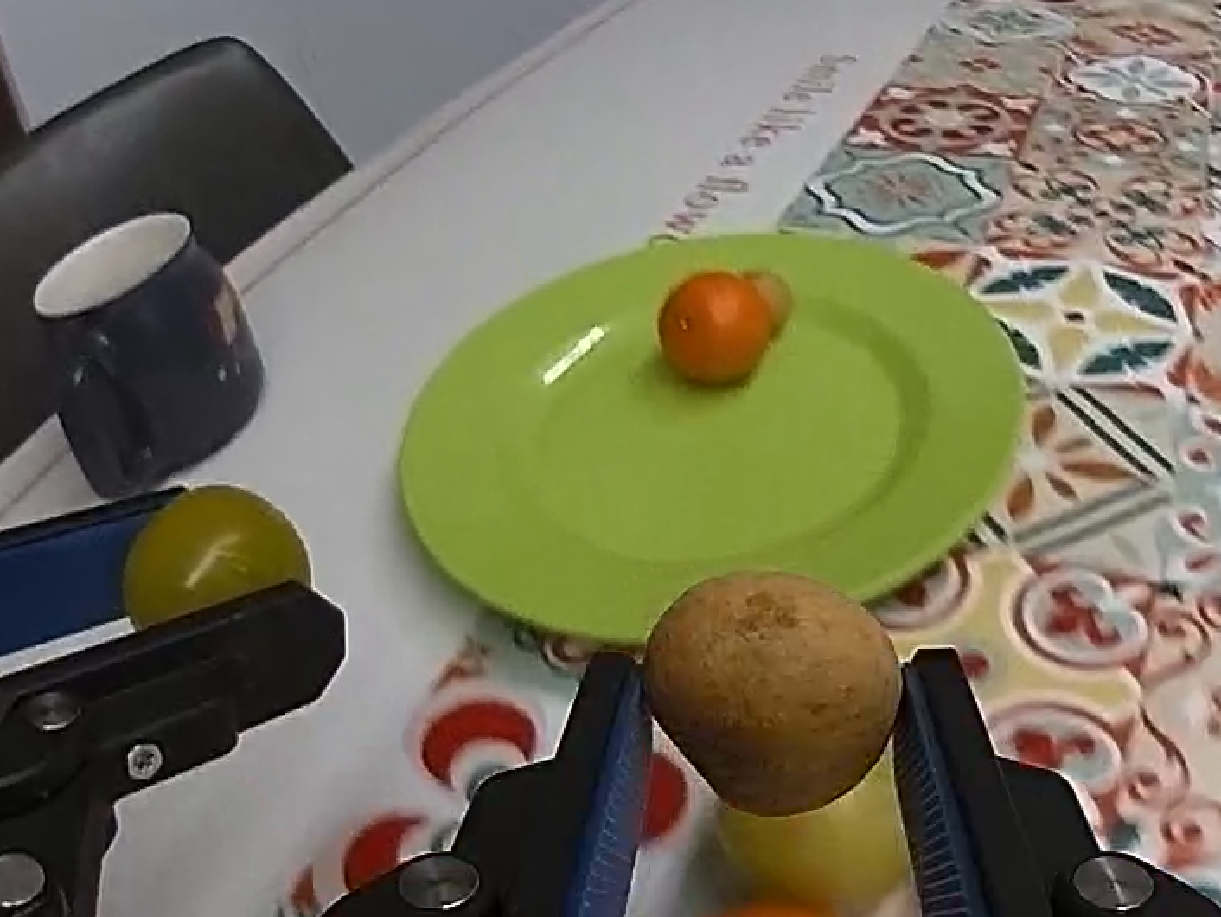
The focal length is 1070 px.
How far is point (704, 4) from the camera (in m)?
0.808
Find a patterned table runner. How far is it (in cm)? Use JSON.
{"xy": [1192, 613], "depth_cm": 29.4}
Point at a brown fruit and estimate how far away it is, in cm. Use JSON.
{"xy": [770, 675], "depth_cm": 10.6}
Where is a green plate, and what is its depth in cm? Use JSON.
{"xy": [578, 488], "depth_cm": 36.0}
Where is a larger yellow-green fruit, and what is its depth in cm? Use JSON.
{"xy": [837, 855], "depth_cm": 21.2}
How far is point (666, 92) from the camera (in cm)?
65.6
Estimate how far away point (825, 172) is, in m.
0.544
